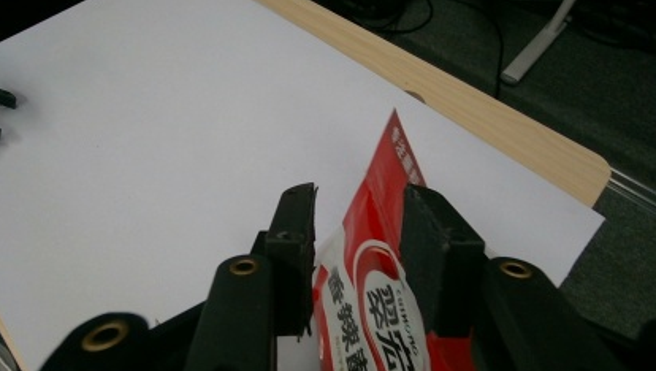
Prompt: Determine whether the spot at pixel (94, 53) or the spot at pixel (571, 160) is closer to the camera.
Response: The spot at pixel (571, 160).

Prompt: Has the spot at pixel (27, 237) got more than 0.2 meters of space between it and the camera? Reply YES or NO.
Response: YES.

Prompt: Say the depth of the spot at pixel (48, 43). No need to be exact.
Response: Approximately 0.54 meters.

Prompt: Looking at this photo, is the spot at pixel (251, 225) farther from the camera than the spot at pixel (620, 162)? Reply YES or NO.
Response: NO.

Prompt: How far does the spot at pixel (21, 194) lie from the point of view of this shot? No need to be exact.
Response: Approximately 0.41 meters.

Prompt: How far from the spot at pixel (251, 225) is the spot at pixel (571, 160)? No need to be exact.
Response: Approximately 0.40 meters.

